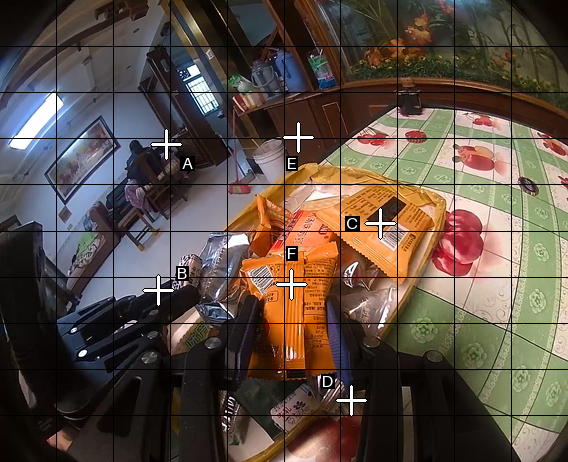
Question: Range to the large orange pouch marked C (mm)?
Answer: 154 mm

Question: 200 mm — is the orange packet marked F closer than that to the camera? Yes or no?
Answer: Yes

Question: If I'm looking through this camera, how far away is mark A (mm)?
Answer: 3871 mm

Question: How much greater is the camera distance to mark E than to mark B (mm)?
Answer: 1307 mm

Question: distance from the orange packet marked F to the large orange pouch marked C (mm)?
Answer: 83 mm

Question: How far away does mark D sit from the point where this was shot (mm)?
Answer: 120 mm

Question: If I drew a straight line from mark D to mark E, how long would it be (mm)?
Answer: 1613 mm

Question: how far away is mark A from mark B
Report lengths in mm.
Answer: 5058 mm

